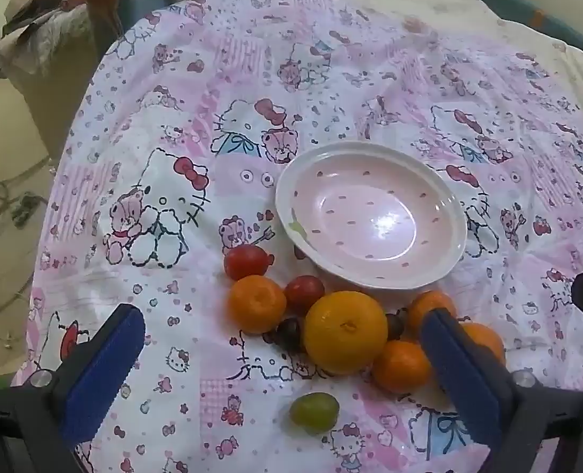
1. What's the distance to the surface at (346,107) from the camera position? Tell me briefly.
Maybe 16.9 in.
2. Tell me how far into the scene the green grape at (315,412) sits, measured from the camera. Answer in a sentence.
It's roughly 7.8 in from the lens.
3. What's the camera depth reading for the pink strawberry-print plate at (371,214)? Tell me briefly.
Maybe 13.5 in.
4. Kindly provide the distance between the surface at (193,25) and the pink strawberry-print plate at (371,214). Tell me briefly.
Around 17.4 in.
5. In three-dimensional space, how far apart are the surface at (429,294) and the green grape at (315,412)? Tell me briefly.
Roughly 5.3 in.
